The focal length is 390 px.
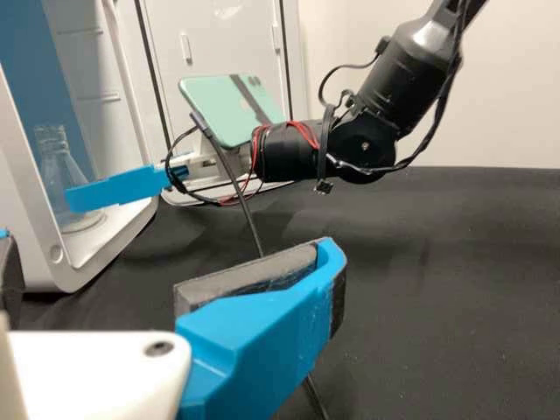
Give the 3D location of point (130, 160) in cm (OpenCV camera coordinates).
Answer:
(-23.3, -8.0, 62.1)

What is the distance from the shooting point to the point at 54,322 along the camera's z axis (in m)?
0.397

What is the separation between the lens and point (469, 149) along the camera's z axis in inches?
27.63

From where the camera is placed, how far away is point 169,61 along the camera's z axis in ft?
1.955

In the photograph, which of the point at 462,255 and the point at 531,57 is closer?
the point at 462,255

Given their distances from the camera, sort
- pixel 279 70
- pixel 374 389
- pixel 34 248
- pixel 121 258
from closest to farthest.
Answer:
1. pixel 374 389
2. pixel 34 248
3. pixel 121 258
4. pixel 279 70

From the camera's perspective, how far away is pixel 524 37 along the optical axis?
616 millimetres

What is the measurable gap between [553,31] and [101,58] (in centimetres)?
66.6

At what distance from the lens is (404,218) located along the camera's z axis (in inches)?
20.97

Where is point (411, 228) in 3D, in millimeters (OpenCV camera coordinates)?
(171, 23, 505)

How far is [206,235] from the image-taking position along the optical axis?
54.6 centimetres

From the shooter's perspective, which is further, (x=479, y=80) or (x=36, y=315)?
(x=479, y=80)

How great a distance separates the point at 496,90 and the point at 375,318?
503 mm

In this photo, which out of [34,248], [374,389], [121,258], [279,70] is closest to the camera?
[374,389]

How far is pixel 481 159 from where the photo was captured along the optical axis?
0.701m

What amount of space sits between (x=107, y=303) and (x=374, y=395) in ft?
0.946

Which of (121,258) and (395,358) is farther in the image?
(121,258)

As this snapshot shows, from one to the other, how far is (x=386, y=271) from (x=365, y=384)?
155 mm

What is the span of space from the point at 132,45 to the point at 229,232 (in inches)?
11.99

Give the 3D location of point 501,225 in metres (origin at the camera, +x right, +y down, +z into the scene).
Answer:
(0.277, 0.017, 0.492)

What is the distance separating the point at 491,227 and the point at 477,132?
26.8cm

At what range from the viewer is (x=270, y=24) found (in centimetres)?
62.4

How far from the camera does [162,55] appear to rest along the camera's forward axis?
591mm
